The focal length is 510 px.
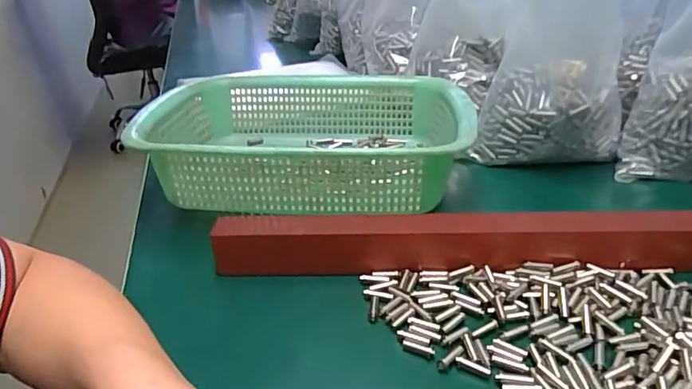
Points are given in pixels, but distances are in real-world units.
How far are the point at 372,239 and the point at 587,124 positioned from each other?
25.4cm

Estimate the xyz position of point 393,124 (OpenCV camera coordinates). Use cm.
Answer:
(5.4, -8.0, 58.7)

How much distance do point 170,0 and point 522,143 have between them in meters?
2.103

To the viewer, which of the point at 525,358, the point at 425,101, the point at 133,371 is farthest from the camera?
the point at 425,101

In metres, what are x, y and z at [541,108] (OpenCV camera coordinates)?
(0.185, -0.081, 0.486)

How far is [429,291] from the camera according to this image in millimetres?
364

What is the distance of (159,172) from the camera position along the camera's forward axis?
42.2 cm

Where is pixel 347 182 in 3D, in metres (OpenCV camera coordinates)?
(0.002, -0.010, 0.411)

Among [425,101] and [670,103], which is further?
[425,101]

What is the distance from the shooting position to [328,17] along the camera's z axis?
3.037 ft

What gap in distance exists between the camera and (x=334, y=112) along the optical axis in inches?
23.39

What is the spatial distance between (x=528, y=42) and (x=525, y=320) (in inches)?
15.42

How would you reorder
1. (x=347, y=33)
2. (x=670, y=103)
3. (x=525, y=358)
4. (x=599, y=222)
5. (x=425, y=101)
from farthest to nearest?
1. (x=347, y=33)
2. (x=425, y=101)
3. (x=670, y=103)
4. (x=599, y=222)
5. (x=525, y=358)

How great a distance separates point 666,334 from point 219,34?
1.619 meters

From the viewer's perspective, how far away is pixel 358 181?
1.351 ft

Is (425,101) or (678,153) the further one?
(425,101)

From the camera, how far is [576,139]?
492 mm

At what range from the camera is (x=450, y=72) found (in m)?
0.585

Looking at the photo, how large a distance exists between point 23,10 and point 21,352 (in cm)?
237.9

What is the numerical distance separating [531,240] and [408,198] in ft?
0.342

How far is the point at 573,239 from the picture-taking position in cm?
36.5

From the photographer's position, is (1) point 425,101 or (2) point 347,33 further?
(2) point 347,33

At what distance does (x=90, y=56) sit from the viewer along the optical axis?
2.246m
